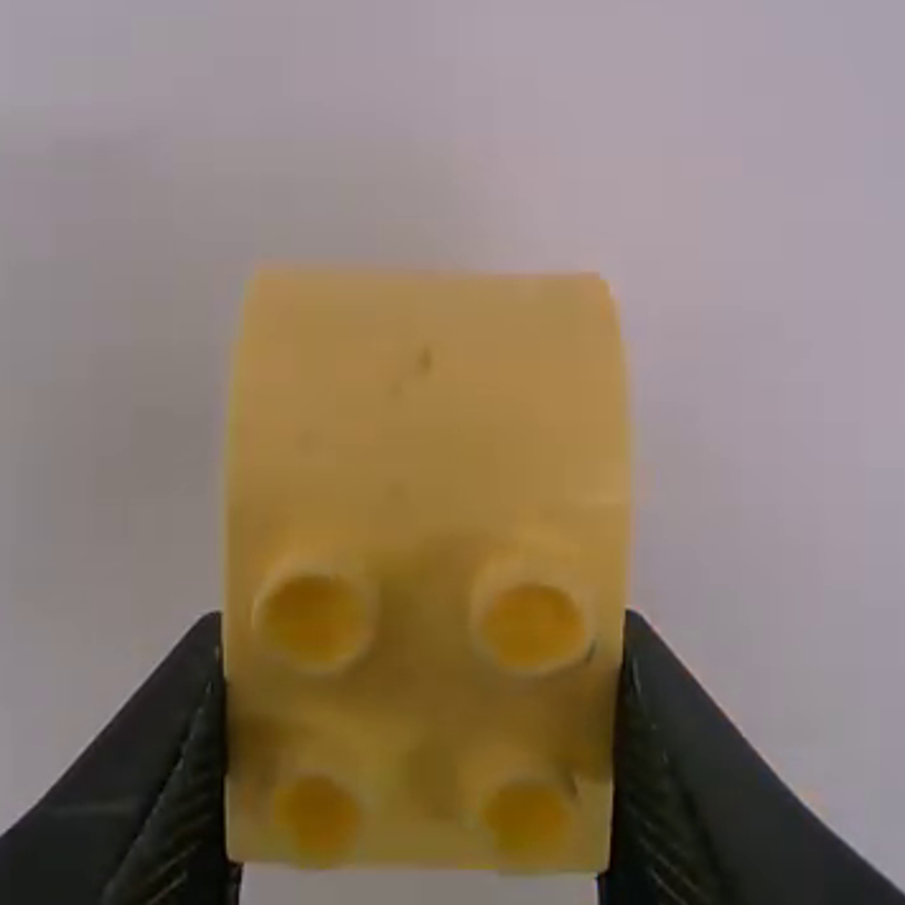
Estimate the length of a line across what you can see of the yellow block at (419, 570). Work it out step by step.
Actual size ≈ 3.1 cm
Endpoints: (224, 566), (623, 576)
Apparent size = √((623 - 224)² + (576 - 566)²) = 399 px
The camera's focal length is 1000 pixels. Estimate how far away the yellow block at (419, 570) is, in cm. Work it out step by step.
Distance from the camera = focal length · actual size / apparent size = 1000 · 3.1 / 399 = 7.8 cm
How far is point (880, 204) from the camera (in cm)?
14.3
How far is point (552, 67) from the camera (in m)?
0.139
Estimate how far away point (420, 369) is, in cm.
8.0
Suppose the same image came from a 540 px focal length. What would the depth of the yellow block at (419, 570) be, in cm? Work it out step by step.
Distance from the camera = focal length · actual size / apparent size = 540 · 3.1 / 399 = 4.2 cm
